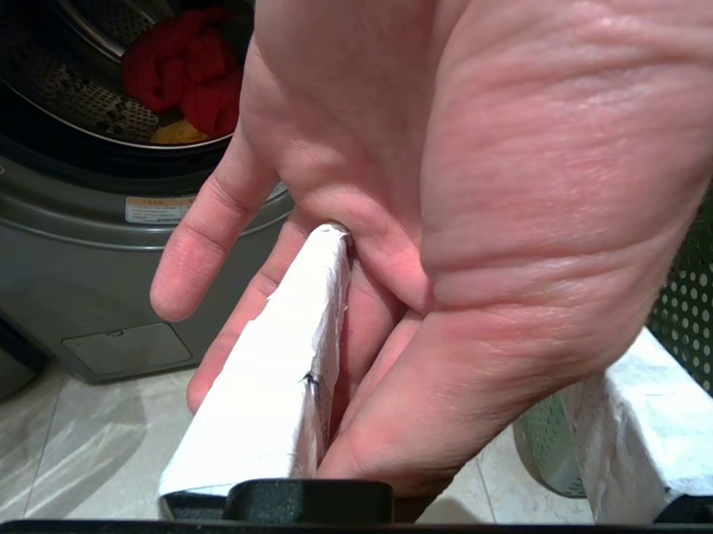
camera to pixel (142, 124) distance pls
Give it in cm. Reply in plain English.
The distance between the lens and pixel (142, 124) is 75.6cm.
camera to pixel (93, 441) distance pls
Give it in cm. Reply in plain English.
The distance between the lens and pixel (93, 441) is 81.2cm.
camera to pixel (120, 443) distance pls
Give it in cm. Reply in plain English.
The distance between the lens and pixel (120, 443) is 80.4cm.
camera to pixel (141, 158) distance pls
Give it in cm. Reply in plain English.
The distance between the lens and pixel (141, 158) is 65.4cm.
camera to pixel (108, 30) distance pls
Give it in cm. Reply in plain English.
The distance between the lens and pixel (108, 30) is 93.4cm.
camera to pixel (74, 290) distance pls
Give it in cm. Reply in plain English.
The distance between the lens and pixel (74, 290) is 67.5cm.
